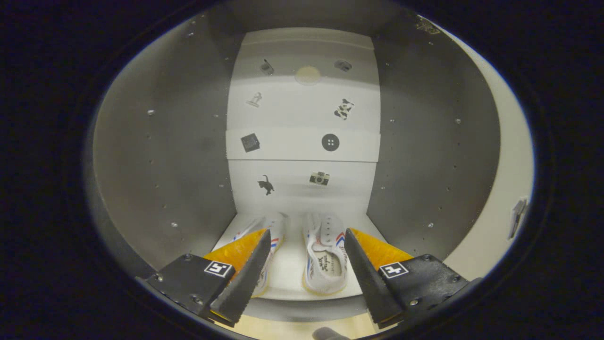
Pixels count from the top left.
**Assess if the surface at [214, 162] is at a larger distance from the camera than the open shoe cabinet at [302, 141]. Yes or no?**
no

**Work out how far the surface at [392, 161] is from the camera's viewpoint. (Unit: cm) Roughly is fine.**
27 cm from the camera.

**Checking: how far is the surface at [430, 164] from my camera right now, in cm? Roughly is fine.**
I'd say 17 cm.

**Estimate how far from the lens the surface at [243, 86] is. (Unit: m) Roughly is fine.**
That's 0.26 m.

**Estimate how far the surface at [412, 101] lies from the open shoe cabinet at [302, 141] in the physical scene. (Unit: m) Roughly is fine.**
Around 0.24 m, point to point.

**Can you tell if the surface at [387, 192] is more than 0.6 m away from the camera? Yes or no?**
no

